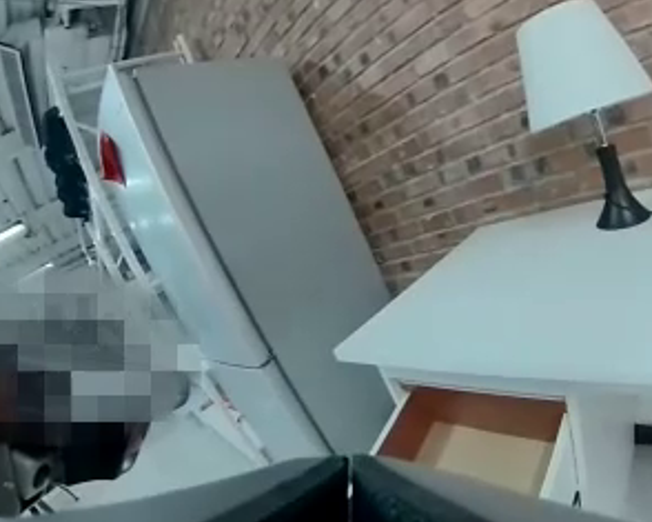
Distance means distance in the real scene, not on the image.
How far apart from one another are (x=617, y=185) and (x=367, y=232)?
86.4 centimetres

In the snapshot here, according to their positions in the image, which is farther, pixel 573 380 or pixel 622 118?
pixel 622 118

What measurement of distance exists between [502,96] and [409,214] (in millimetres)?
460

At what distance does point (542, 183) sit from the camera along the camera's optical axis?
0.74m

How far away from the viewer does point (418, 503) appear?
65 mm

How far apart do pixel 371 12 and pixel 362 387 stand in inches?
45.17

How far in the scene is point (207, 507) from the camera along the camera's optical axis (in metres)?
0.06

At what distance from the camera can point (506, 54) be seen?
68.0 cm

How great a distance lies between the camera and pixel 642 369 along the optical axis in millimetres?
200

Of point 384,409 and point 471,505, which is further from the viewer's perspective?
point 384,409

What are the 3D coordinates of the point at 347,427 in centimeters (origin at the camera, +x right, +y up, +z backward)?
(6.0, -51.8, -97.4)

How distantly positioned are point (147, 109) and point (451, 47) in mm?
783

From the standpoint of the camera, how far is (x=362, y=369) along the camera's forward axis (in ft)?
3.46

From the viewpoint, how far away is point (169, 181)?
79.8cm

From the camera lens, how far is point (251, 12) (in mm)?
1185

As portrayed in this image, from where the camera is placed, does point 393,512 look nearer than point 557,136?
Yes

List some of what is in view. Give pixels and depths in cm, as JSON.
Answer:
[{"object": "drawer", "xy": [489, 440], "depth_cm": 49.5}]

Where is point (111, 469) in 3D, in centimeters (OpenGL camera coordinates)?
(-15.1, -13.9, -18.8)
